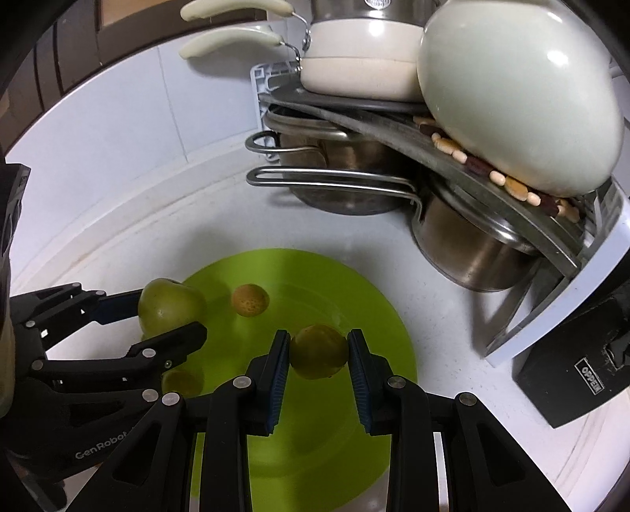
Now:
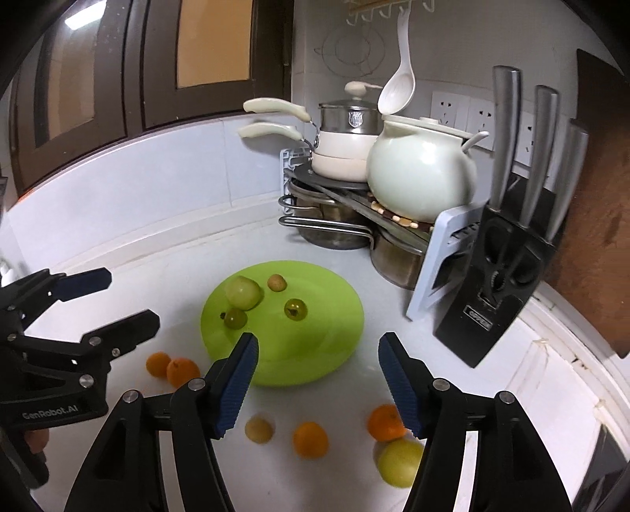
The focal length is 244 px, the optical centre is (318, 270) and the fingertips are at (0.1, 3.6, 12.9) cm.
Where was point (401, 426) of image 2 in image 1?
out of view
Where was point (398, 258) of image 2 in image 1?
[461, 238]
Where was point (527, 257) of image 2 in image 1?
out of view
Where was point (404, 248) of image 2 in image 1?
[478, 224]
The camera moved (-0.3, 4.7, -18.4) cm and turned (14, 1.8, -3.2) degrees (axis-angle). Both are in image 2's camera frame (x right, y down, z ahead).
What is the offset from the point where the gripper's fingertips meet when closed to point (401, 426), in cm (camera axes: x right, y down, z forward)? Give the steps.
Same point in image 1: out of view, so can't triangulate
Depth by eye ≈ 18.4 cm
Right of the camera ≈ 7.7 cm
Down from the camera ≈ 14.6 cm
From the fingertips = (right, down, depth) − fingertips = (7.7, 14.6, 18.4) − (0.1, 3.6, 12.9) = (7.6, 11.0, 5.5) cm
Between the fingers? no
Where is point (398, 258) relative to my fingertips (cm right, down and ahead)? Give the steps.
Same point in image 1: (461, 238)
Lens distortion: too large to triangulate
Depth by eye ≈ 36.2 cm
Right of the camera ≈ 12.3 cm
Down from the camera ≈ -1.9 cm
From the fingertips = (right, down, depth) − fingertips = (12.3, -1.9, 36.2) − (0.1, 3.6, 12.9) = (12.2, -5.5, 23.3) cm
Between the fingers? no
